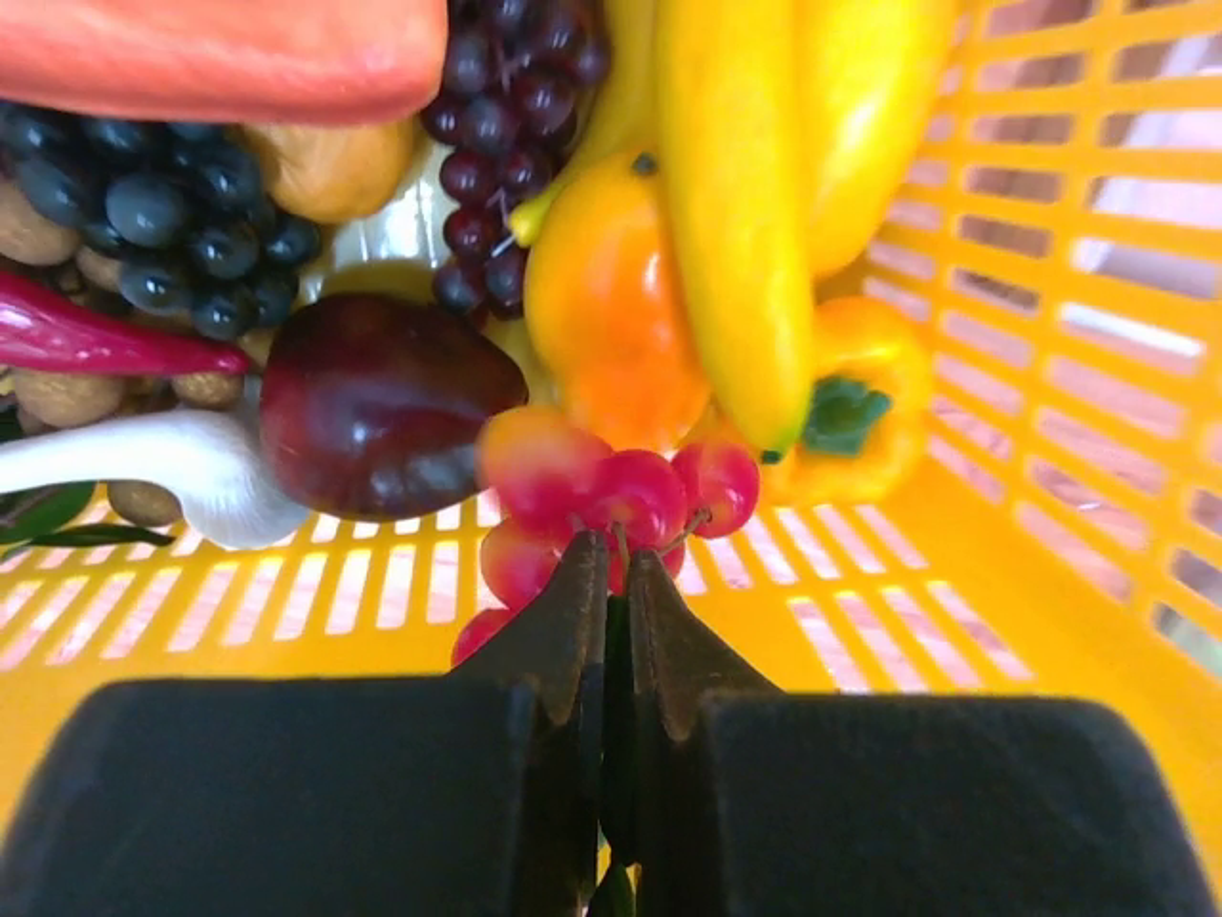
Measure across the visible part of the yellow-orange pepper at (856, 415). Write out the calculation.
Actual size: about 6.7 cm
Endpoints: (824, 501), (895, 311)
Apparent size = sqrt((895 - 824)^2 + (501 - 311)^2) = 203 px
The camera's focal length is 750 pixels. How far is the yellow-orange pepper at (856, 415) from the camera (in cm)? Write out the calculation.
Depth = focal length * actual size / apparent size = 750 * 6.7 / 203 = 24.8 cm
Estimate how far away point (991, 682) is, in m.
0.196
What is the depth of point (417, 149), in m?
0.248
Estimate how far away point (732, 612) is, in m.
0.222
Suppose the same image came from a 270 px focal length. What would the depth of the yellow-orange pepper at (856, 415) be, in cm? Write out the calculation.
Depth = focal length * actual size / apparent size = 270 * 6.7 / 203 = 8.9 cm
